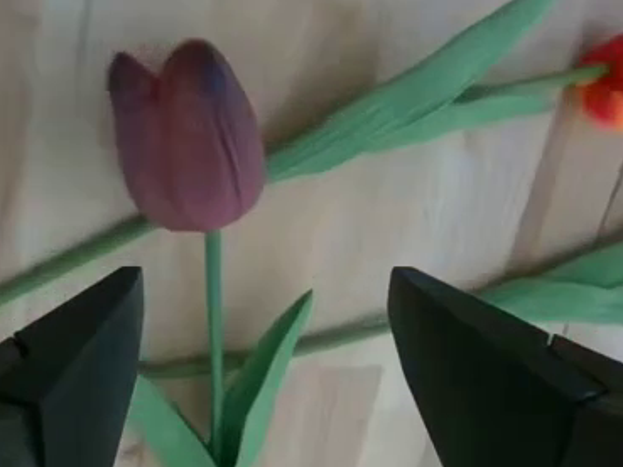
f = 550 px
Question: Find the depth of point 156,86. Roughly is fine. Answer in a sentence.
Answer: The camera is 134 mm from point 156,86.

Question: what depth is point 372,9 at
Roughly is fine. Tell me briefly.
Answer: About 173 mm.

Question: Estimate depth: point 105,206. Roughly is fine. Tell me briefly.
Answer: About 161 mm.

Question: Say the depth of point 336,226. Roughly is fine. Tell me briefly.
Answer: Depth: 203 mm.

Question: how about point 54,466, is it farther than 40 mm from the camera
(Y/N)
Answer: Y

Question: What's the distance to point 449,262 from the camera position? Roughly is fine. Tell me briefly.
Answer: 229 mm or so.

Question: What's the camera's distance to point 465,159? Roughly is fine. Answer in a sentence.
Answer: It's 215 mm away.

